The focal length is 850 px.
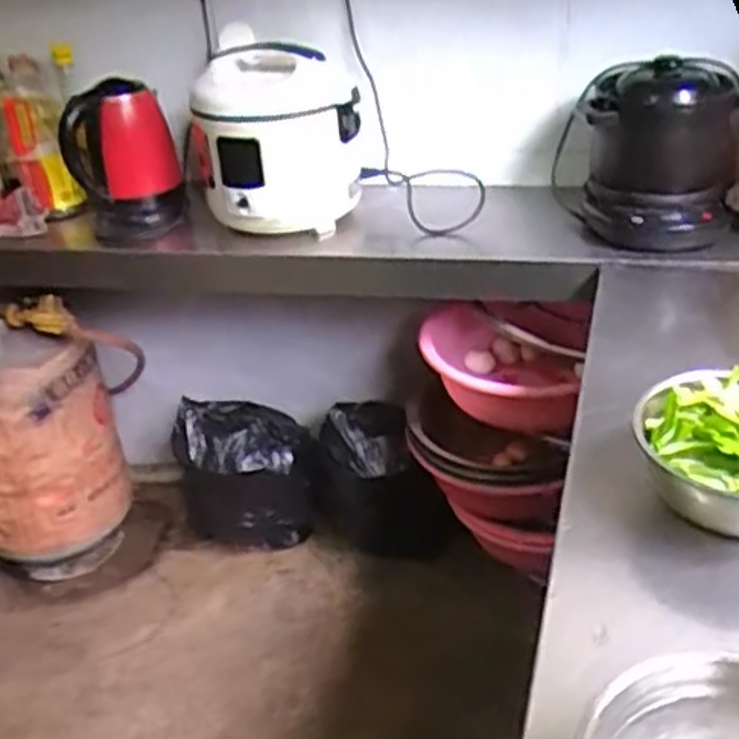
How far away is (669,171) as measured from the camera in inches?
51.54

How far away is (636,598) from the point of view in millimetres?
711

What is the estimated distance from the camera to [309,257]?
4.607 ft

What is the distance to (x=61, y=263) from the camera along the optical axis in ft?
4.776

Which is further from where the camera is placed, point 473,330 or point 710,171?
point 473,330

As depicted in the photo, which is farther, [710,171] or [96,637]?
[96,637]

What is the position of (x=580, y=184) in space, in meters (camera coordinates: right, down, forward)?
(0.358, -0.314, 1.434)

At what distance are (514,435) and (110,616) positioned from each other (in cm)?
86.2

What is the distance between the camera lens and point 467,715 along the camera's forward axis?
4.474ft

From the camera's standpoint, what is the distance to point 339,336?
174.9 cm

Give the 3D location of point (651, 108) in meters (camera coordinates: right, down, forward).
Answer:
(0.425, -0.393, 1.265)

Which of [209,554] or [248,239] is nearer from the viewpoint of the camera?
[248,239]

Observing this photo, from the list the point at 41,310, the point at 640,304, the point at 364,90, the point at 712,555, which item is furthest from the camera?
the point at 41,310

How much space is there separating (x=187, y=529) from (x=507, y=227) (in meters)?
1.059

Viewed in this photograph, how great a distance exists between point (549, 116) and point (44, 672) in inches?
53.20

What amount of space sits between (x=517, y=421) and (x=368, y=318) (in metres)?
0.406

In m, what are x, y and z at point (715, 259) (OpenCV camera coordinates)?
(0.506, -0.161, 1.233)

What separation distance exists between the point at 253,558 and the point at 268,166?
85.7 centimetres

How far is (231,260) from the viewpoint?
56.78 inches

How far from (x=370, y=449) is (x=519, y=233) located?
0.492 metres

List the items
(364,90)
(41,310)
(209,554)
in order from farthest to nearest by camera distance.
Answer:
1. (209,554)
2. (41,310)
3. (364,90)

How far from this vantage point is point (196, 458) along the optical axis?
1708 millimetres

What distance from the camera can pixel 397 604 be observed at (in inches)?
67.54
